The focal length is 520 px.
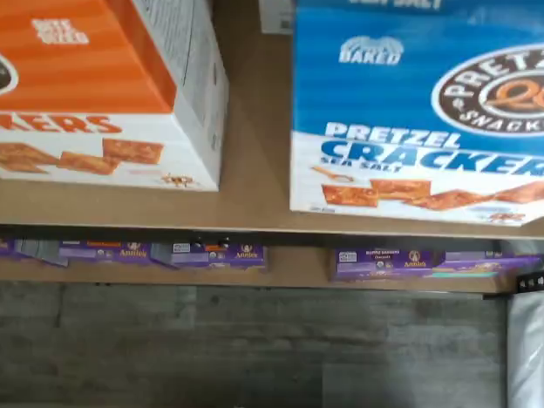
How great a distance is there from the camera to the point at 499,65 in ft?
0.47

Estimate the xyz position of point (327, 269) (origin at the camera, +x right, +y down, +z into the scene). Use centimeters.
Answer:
(10.2, 12.2, 96.6)

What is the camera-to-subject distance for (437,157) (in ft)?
0.69

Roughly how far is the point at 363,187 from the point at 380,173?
2.6 centimetres

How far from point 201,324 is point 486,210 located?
818 mm

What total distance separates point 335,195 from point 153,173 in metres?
0.10

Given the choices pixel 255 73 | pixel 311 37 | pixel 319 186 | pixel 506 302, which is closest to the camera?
pixel 311 37

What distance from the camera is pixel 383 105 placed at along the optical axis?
16.9 cm

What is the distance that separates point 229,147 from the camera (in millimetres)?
338

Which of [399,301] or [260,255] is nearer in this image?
[260,255]

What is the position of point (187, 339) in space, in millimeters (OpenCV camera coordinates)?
(-165, 263, 1023)

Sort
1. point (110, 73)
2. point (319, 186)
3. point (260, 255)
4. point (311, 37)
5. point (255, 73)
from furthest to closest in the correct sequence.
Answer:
1. point (260, 255)
2. point (255, 73)
3. point (319, 186)
4. point (110, 73)
5. point (311, 37)

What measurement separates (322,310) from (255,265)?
0.24 m

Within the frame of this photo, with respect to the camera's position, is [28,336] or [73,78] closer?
[73,78]

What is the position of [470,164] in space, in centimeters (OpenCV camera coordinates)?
(8.1, -1.6, 21.5)

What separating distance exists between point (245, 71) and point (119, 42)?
199 mm

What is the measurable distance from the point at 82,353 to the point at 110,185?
799mm

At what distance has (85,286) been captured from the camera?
1054mm

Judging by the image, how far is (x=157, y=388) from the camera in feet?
3.30

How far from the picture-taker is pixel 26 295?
3.467ft

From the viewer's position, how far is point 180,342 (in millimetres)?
1022

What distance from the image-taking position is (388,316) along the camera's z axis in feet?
3.32

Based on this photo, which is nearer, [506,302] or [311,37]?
[311,37]
